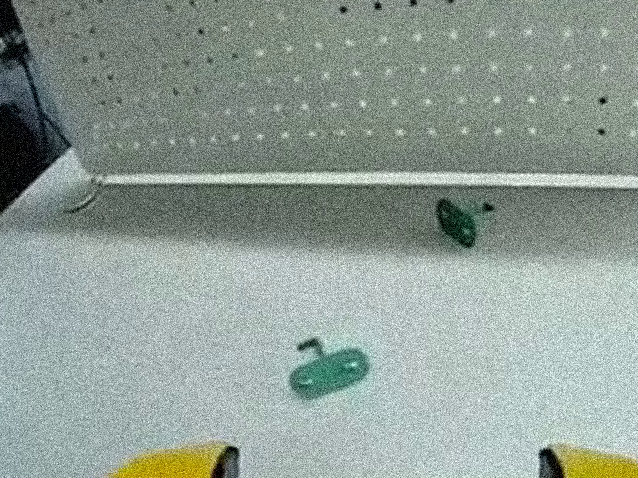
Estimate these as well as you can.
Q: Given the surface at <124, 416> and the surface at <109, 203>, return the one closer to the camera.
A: Looks like the surface at <124, 416>.
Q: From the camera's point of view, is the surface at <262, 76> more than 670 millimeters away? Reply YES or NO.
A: NO
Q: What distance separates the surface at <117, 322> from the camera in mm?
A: Estimated at 379 millimeters.
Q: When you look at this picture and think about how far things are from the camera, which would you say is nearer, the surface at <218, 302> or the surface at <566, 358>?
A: Should be the surface at <566, 358>.
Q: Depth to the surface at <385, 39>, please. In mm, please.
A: I'd say 342 millimeters.
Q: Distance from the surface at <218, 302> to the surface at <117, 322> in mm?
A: The distance is about 90 millimeters.
